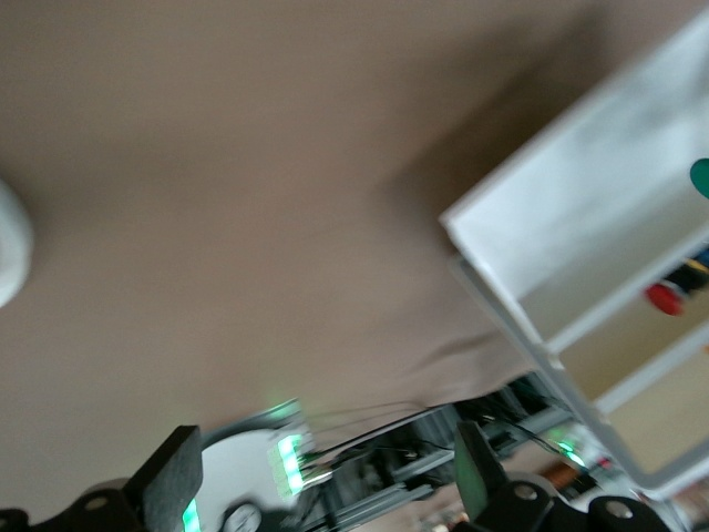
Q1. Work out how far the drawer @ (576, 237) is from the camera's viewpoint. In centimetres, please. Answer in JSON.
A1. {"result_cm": 42.7}

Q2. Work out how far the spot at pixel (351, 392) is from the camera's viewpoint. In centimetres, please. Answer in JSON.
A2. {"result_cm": 64.3}

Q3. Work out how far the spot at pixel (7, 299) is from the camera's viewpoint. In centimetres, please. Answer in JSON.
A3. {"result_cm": 30.8}

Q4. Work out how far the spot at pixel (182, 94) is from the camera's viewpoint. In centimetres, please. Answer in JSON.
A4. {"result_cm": 27.4}

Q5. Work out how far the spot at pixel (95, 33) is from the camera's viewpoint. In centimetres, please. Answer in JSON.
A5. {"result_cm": 23.5}

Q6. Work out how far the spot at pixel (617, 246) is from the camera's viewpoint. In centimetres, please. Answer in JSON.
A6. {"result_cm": 43.2}

